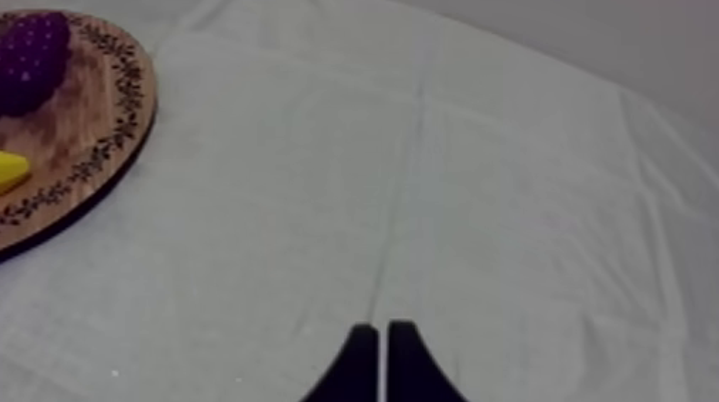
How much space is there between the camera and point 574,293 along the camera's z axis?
0.348 metres

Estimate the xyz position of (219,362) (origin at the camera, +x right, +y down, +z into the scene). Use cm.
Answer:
(-7.4, 8.4, 27.3)

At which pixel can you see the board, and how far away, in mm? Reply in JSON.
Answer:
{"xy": [83, 172], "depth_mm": 335}

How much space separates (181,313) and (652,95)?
1.880 feet

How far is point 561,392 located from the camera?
0.954 ft

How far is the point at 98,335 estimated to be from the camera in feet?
0.879

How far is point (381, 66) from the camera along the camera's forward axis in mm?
504

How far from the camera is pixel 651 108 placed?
0.573m

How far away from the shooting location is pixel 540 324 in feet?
1.067

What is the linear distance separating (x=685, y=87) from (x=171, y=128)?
22.27 inches

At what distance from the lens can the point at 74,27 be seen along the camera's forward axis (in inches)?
17.48

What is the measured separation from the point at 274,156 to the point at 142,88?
12.2 cm

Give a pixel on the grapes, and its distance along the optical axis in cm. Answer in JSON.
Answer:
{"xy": [23, 60], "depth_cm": 34.9}

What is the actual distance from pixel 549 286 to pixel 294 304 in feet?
0.550

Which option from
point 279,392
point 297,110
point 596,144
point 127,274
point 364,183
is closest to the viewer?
point 279,392

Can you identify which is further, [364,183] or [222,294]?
[364,183]

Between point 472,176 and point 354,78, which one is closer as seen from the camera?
point 472,176

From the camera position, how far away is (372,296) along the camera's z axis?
1.049ft

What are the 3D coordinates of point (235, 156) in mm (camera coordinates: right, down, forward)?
(-88, -31, 386)
